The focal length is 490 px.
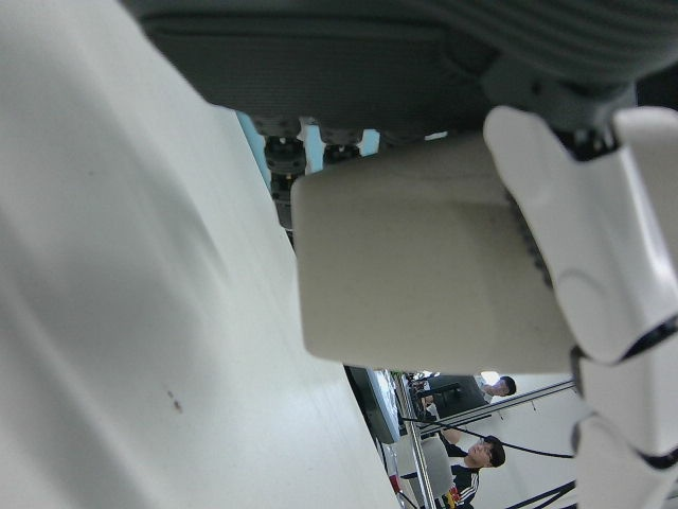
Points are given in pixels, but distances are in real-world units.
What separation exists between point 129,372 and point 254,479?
10.1 centimetres

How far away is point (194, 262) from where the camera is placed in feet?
0.81

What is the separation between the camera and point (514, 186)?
0.08 metres

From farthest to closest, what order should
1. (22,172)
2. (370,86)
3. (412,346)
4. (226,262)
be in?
1. (226,262)
2. (22,172)
3. (412,346)
4. (370,86)

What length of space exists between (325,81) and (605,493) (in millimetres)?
86

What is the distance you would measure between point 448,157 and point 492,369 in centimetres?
4.8

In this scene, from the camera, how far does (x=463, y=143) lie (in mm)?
107

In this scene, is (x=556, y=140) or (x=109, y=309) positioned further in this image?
(x=109, y=309)

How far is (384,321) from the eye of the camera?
4.45 inches

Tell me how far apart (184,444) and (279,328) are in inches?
6.90

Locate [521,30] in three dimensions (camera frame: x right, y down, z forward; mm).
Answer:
(22, -27, 60)

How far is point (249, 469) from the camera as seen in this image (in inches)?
9.13

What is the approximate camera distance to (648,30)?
0.06 m

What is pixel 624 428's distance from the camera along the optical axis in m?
0.07

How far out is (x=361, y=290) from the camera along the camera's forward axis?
0.370 feet

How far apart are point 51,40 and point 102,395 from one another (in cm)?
13.3

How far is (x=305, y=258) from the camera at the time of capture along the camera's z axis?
11.7 centimetres

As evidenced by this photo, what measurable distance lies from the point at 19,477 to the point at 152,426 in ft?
0.19

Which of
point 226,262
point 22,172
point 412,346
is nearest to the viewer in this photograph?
point 412,346

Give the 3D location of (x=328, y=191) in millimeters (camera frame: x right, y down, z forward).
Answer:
(-3, -14, 115)

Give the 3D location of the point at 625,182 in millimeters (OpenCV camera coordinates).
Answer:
(40, -10, 69)

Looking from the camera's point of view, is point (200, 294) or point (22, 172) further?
point (200, 294)
